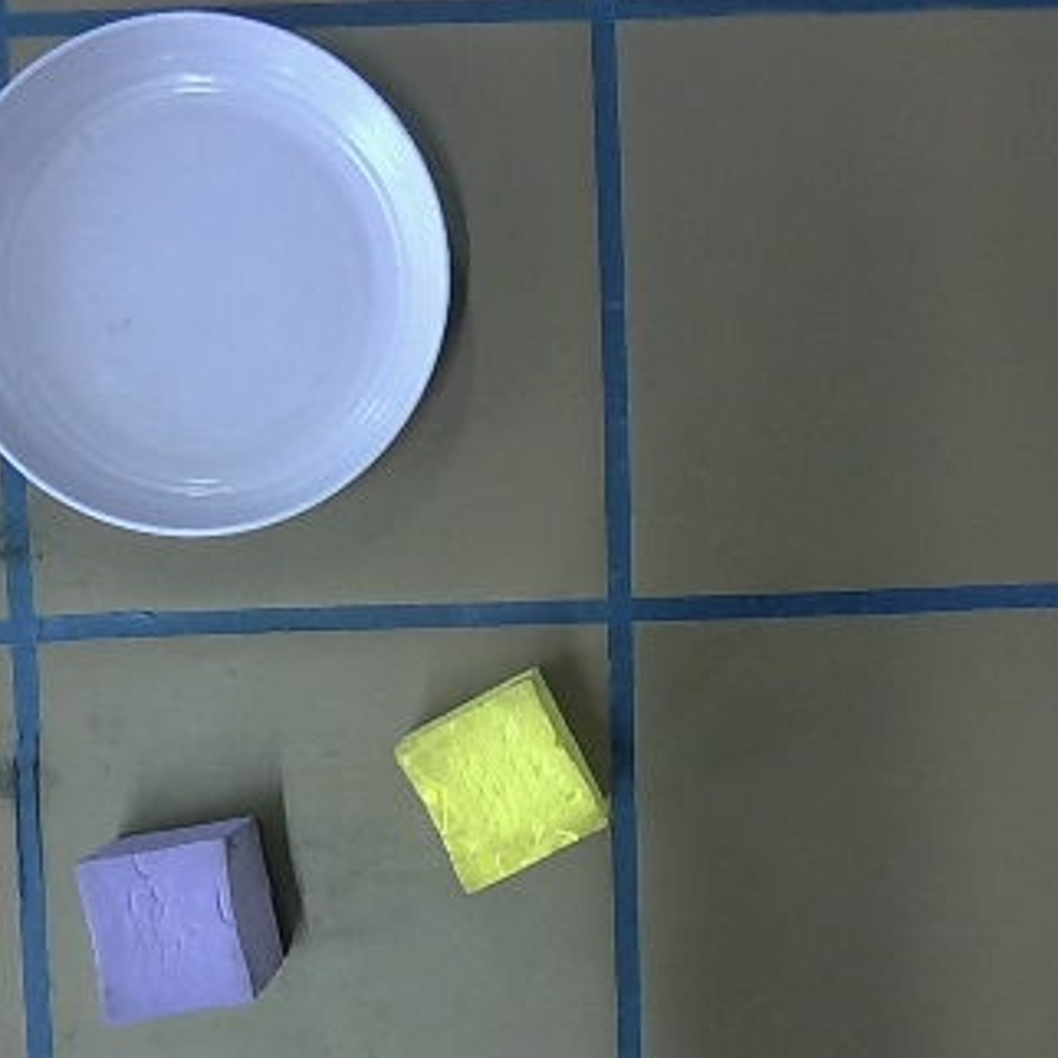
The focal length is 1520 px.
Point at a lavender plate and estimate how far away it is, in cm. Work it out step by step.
Pixel: (188, 274)
Edges: (190, 14), (190, 537)
Apparent span = 537 - 14 = 523 px
Physical span ~ 20.0 cm
Distance = focal length * physical span / apparent span = 1520 * 20.0 / 523 = 58.1 cm
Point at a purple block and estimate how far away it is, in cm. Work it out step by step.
Pixel: (175, 924)
Edges: (89, 936), (274, 905)
Apparent span = sqrt((274 - 89)**2 + (936 - 905)**2) = 188 px
Physical span ~ 7.2 cm
Distance = focal length * physical span / apparent span = 1520 * 7.2 / 188 = 58.2 cm
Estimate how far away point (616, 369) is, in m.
0.61
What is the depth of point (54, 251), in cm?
60.2
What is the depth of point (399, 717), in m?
0.62
